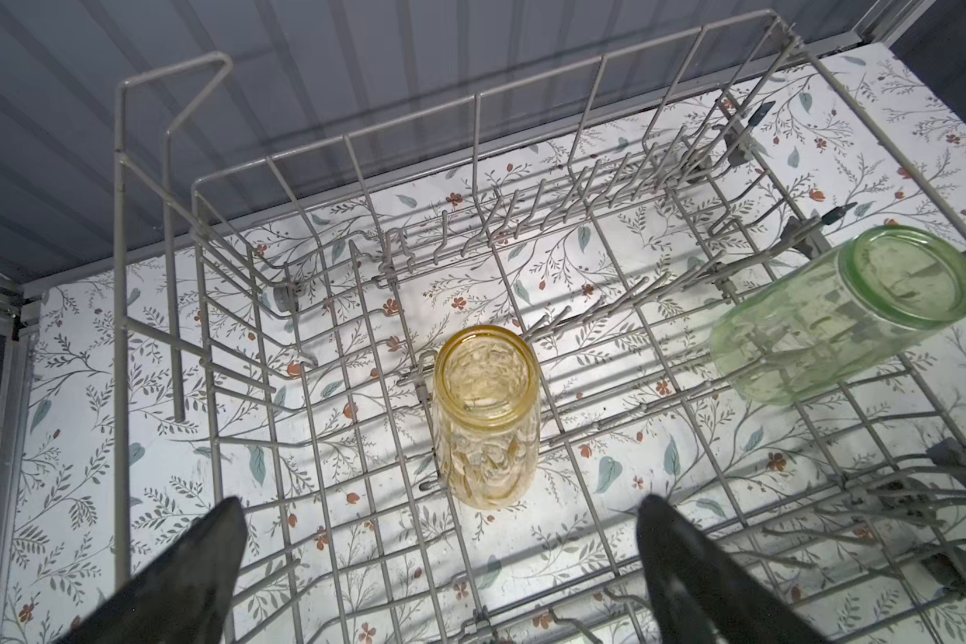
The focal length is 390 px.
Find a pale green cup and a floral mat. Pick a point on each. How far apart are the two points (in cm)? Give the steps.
Pale green cup: pixel (813, 325), depth: about 25.1 cm
Floral mat: pixel (78, 429), depth: about 40.2 cm
Offset in the image plane: about 62.0 cm
Depth offset = 40.2 - 25.1 = 15.1 cm
Total distance = sqrt(offset in the image plane^2 + depth offset^2) = sqrt(62.0^2 + 15.1^2) = 63.8 cm
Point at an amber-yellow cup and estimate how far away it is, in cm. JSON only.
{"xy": [486, 423], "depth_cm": 20.8}
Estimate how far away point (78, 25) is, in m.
0.296
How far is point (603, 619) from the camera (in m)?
0.317
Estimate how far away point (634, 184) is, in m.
0.462
